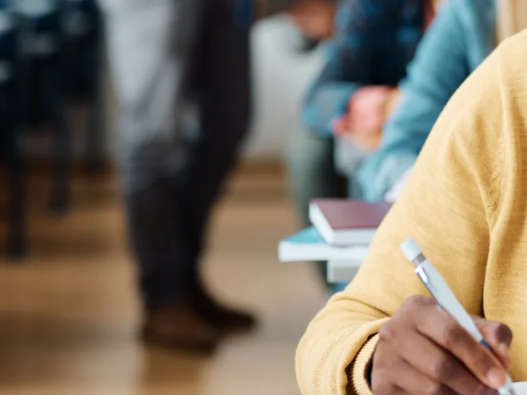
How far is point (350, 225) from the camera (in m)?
1.594
